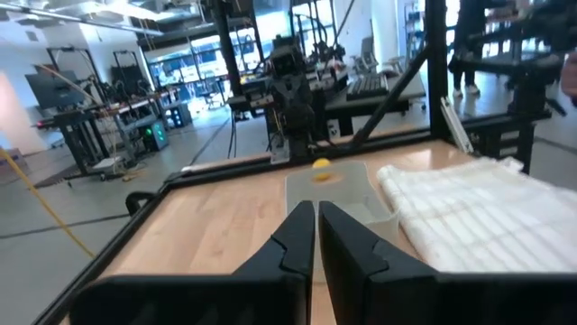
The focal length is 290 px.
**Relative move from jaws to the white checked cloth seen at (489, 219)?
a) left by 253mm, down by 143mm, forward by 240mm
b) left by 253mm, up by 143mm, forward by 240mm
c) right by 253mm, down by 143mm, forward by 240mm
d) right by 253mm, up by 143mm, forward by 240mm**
c

